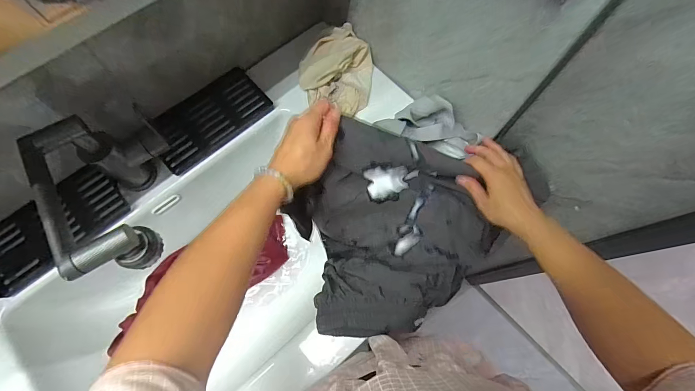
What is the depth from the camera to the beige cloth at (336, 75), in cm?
58.7
